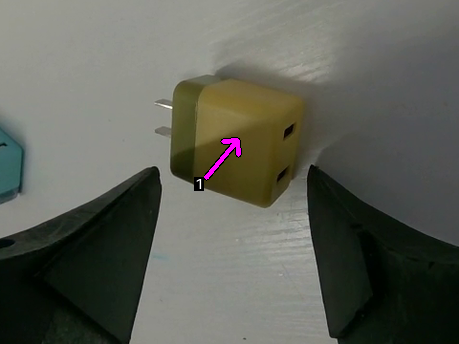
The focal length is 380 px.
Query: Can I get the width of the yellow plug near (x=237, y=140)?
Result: 2.0 inches
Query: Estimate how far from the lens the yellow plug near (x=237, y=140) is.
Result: 5.3 inches
